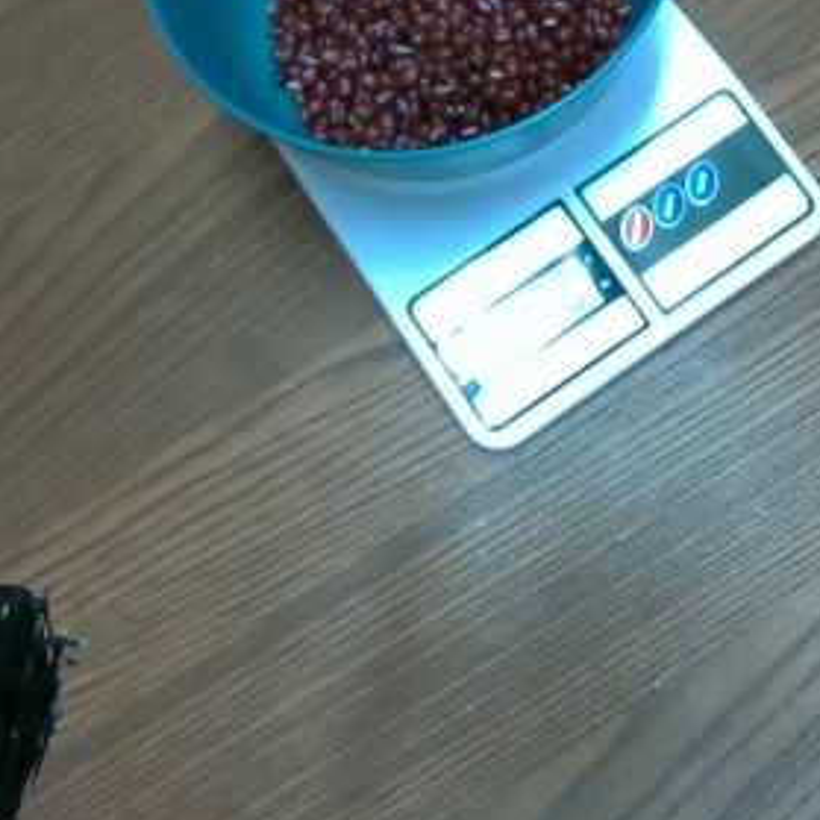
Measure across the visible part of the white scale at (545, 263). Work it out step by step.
Real size ≈ 15.3 cm
Edge pixels: (382, 307), (732, 74)
Size in the image = sqrt((732 - 382)^2 + (307 - 74)^2) = 420 px
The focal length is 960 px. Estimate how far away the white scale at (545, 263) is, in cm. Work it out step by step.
Depth = focal length * real size / size in the image = 960 * 15.3 / 420 = 35.0 cm
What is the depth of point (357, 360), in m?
0.360
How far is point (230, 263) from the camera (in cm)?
37.4
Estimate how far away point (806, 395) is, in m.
0.341
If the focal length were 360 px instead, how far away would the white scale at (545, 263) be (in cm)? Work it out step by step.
Depth = focal length * real size / size in the image = 360 * 15.3 / 420 = 13.1 cm
